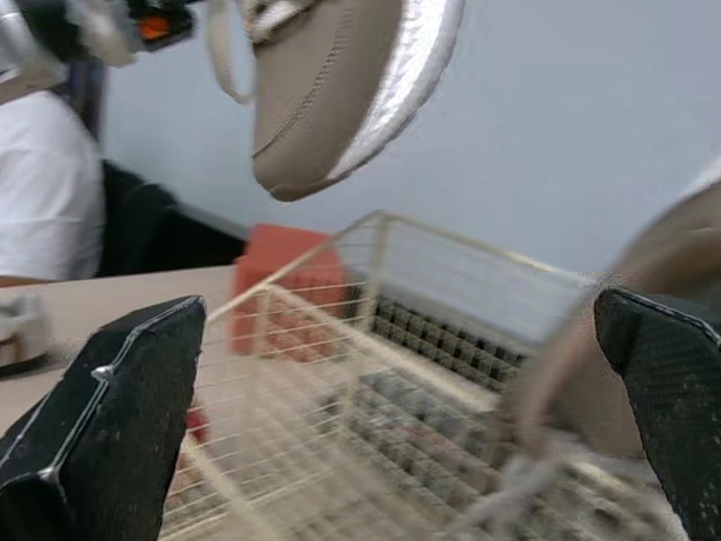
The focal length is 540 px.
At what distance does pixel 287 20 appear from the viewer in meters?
0.200

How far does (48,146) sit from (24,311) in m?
0.479

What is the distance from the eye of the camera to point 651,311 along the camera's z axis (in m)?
0.084

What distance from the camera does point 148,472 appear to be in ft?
0.246

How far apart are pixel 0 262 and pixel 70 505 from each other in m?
0.896

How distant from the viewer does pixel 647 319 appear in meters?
0.086

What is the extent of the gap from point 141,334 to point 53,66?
0.194 meters

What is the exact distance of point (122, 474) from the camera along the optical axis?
0.220ft

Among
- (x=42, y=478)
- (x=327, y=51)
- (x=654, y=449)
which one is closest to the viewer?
(x=42, y=478)

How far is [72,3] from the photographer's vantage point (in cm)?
20.4

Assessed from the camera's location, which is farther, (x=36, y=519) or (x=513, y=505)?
(x=513, y=505)

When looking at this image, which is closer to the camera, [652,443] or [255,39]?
[652,443]

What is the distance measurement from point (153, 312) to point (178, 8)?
0.181 meters

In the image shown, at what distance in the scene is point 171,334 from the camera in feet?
0.274

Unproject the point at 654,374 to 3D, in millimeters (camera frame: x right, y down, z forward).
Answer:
(46, 16, 85)

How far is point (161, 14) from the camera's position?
8.59 inches

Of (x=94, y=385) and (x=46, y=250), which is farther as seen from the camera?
(x=46, y=250)

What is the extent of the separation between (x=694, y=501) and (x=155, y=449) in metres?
0.076

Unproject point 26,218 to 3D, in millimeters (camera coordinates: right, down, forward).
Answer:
(-509, -79, 812)

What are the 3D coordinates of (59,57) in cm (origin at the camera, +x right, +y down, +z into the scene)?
(-12.3, -8.7, 21.6)

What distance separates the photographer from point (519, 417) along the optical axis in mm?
165

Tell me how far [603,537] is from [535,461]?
0.028m

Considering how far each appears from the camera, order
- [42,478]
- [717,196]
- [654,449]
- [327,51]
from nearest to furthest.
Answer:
[42,478] → [654,449] → [717,196] → [327,51]
